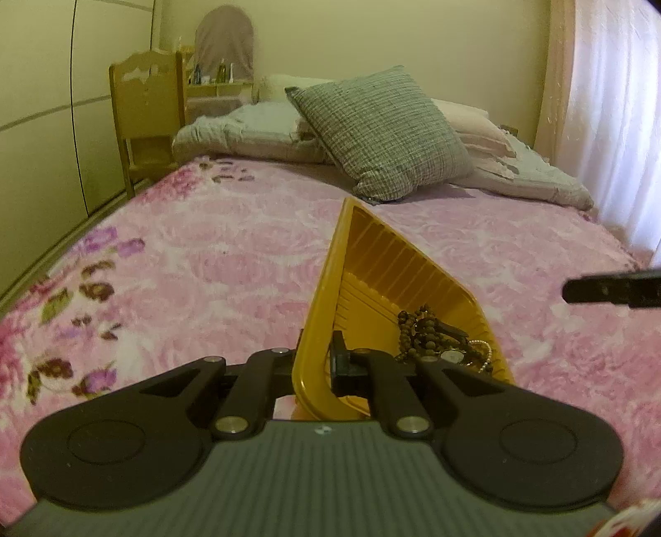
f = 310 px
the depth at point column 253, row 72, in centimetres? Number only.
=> 170.7
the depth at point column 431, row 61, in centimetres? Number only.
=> 166.2
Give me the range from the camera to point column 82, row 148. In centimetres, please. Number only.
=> 113.0
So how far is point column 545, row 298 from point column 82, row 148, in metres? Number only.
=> 1.928
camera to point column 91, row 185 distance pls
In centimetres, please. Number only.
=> 127.8
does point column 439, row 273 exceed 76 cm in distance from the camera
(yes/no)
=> no
